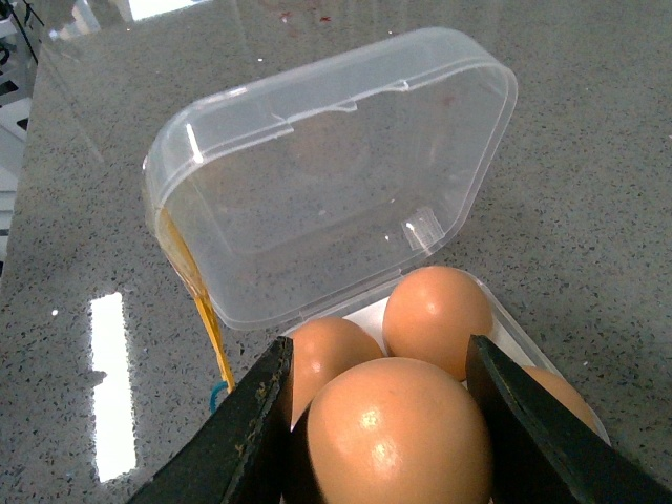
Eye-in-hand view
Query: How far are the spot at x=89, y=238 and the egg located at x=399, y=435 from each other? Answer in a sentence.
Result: A string stretched from the spot at x=89, y=238 to the egg located at x=399, y=435 would measure 273 mm.
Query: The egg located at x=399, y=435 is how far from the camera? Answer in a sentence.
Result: The egg located at x=399, y=435 sits 72 mm from the camera.
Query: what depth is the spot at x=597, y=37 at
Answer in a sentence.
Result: The distance between the lens and the spot at x=597, y=37 is 367 mm.
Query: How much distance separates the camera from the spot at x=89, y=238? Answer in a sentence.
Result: The scene depth at the spot at x=89, y=238 is 277 mm.
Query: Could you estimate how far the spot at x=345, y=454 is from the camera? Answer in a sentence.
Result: In this image, the depth of the spot at x=345, y=454 is roughly 73 mm.
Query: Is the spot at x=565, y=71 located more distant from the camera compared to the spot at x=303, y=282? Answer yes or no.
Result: yes
